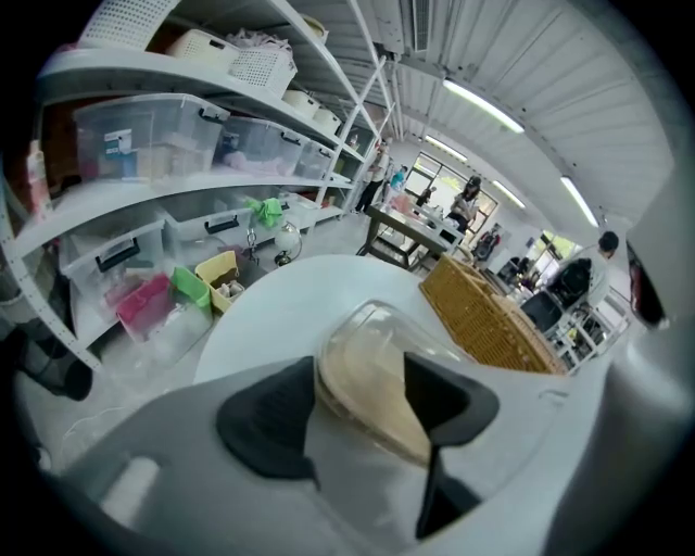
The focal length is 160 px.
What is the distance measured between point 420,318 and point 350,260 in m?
0.171

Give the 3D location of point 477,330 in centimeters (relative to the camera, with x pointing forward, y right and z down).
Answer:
(21.4, 18.9, 8.3)

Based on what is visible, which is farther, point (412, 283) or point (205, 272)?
point (205, 272)

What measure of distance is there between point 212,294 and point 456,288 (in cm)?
83.1

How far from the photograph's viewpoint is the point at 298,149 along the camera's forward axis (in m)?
0.847

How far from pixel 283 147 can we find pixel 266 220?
44.9 centimetres

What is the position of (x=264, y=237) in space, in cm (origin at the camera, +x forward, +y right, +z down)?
(104.5, -63.1, -28.1)

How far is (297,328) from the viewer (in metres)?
0.162

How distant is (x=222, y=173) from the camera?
584 millimetres

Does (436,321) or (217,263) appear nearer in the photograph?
(436,321)

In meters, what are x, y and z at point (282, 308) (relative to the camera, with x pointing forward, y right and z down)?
(0.172, -0.080, 0.035)

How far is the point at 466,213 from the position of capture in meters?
2.033

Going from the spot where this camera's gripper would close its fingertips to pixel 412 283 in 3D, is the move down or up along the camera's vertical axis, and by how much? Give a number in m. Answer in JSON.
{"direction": "up", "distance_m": 0.039}

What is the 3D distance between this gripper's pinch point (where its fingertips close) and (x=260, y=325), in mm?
107

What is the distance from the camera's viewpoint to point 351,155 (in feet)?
5.852

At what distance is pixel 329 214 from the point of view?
6.931ft

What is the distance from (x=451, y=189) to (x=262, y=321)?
5875 millimetres

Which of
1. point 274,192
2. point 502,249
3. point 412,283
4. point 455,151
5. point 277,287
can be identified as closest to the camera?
point 277,287

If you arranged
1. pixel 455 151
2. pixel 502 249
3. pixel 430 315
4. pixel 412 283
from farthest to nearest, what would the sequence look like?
pixel 502 249, pixel 455 151, pixel 412 283, pixel 430 315

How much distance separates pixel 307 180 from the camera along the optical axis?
1.212 meters

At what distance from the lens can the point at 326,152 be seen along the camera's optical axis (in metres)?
1.101

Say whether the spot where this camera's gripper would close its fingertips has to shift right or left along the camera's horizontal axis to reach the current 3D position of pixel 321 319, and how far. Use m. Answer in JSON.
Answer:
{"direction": "left", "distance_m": 0.046}

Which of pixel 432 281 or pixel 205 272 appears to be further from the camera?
pixel 205 272

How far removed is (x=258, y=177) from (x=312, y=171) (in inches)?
21.30

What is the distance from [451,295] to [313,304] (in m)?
0.239

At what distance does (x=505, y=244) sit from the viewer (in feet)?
14.351

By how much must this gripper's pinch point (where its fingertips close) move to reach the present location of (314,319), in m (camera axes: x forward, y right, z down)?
(0.071, -0.054, -0.005)
